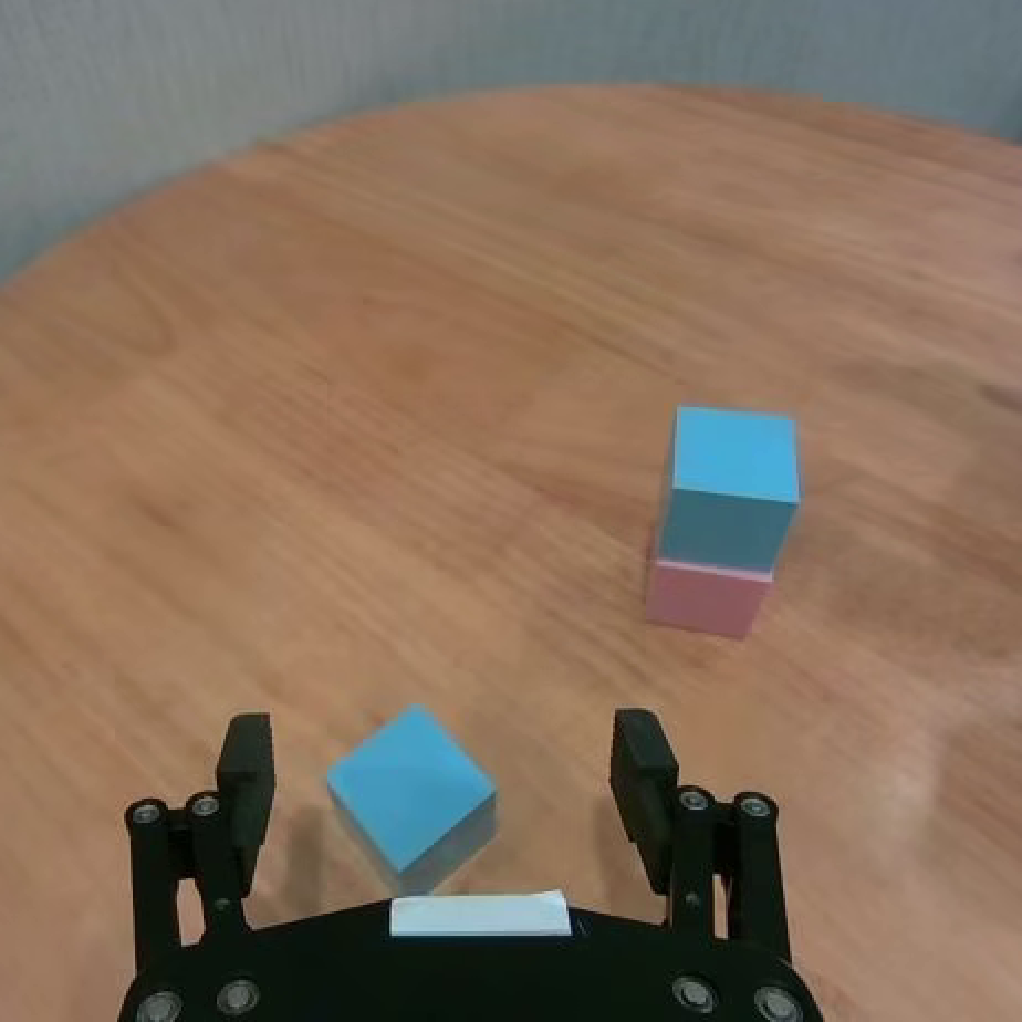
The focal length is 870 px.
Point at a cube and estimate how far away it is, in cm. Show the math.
Position in the image: (412, 788)
Endpoints: (367, 739), (465, 862)
Apparent size = √((465 - 367)² + (862 - 739)²) = 157 px
Physical size ≈ 3.9 cm
Depth = focal length · physical size / apparent size = 870 · 3.9 / 157 = 21.6 cm
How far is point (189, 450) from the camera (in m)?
0.324
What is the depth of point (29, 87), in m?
0.389
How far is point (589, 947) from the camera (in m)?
0.100
